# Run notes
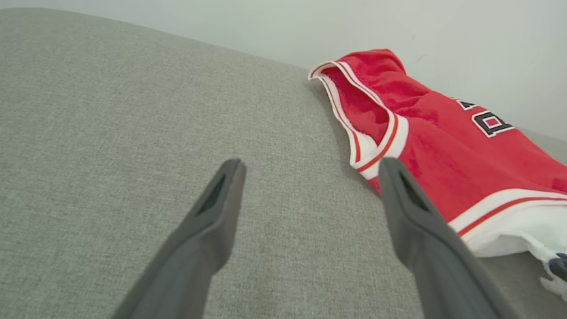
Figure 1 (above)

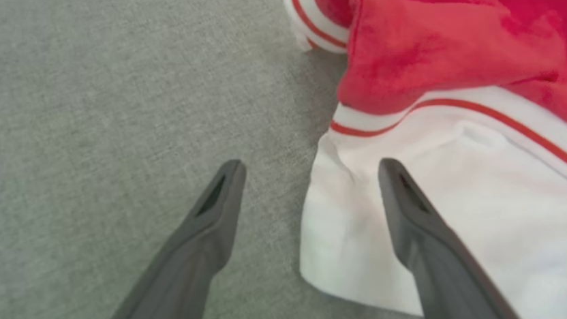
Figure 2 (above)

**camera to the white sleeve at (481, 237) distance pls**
11.2 cm

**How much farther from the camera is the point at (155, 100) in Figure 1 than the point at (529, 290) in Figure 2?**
16.5 cm

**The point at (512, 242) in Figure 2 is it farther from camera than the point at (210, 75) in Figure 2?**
No

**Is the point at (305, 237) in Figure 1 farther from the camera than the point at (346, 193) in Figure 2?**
Yes

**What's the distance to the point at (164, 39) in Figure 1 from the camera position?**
37.7 cm

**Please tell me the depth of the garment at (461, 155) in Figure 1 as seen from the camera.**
25.7 cm

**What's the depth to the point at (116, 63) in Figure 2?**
14.1 cm

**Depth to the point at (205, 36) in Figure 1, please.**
58.1 cm

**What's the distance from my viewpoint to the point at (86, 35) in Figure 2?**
14.7 cm

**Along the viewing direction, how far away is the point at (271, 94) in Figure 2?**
13.6 cm

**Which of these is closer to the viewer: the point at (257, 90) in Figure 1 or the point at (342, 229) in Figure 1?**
The point at (342, 229) in Figure 1

